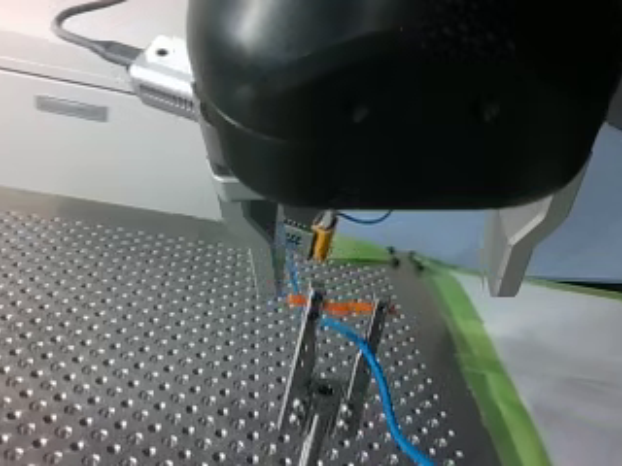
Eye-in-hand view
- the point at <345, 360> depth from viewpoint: 18.6 in.
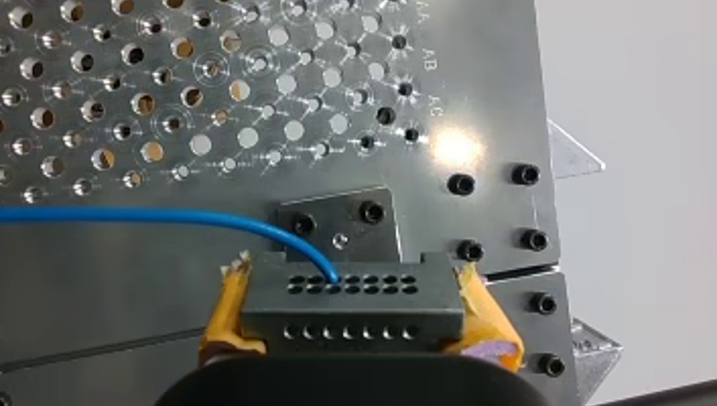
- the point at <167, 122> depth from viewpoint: 10.0 in.
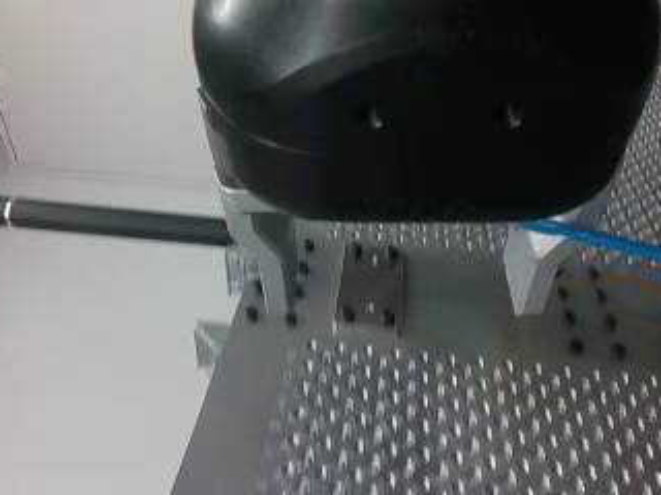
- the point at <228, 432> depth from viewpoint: 15.2 in.
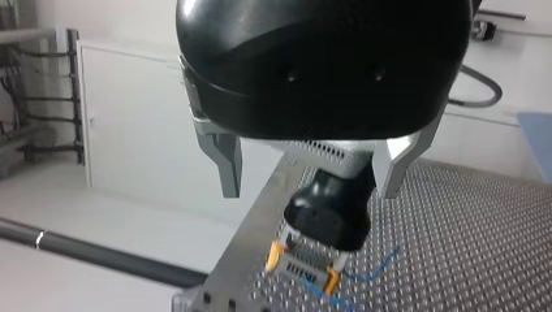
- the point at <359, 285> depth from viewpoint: 20.6 in.
